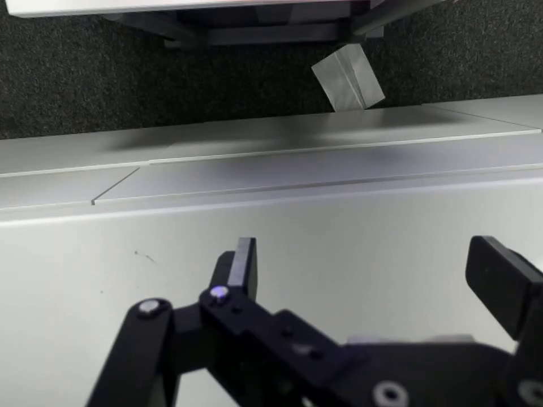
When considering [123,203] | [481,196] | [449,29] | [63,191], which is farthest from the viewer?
[449,29]

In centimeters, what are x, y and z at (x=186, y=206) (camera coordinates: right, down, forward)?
(-7.8, 0.2, 36.1)

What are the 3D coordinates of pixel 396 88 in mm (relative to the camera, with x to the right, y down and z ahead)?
(399, -369, 1226)

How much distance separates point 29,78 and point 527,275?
1428 mm

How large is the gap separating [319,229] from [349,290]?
0.07 meters

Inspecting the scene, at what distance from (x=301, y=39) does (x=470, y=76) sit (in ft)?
1.84

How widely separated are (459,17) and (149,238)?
3.975 ft

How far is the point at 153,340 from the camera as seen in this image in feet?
0.32

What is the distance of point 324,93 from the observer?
1.22 m

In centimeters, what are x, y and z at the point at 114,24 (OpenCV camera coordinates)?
(-46.4, -53.1, 116.3)

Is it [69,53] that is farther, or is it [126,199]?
[69,53]

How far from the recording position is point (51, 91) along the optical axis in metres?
1.23

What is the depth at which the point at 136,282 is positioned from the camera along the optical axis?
379 mm

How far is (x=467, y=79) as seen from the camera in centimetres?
121.8

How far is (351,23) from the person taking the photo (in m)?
1.03

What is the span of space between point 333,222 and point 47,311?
11.61 inches

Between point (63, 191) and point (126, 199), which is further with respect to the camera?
point (63, 191)

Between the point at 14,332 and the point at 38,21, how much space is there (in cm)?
109.9

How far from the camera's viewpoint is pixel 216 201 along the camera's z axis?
0.37 metres

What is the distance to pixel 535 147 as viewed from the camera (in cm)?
45.6

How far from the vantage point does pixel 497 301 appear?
138 mm

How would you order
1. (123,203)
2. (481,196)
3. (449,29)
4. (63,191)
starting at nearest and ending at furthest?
(481,196) < (123,203) < (63,191) < (449,29)
